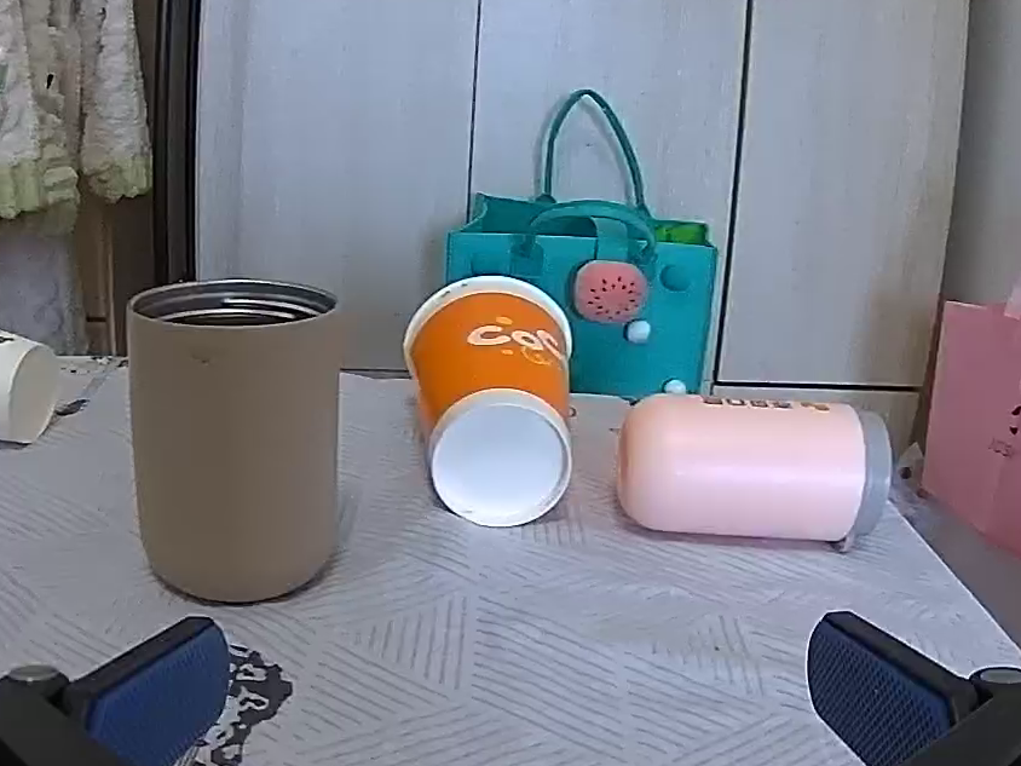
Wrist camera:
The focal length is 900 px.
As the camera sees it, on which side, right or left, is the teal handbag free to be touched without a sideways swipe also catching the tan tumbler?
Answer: Right.
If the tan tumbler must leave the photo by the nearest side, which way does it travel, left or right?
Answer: Left.
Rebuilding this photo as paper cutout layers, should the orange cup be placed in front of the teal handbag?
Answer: Yes.
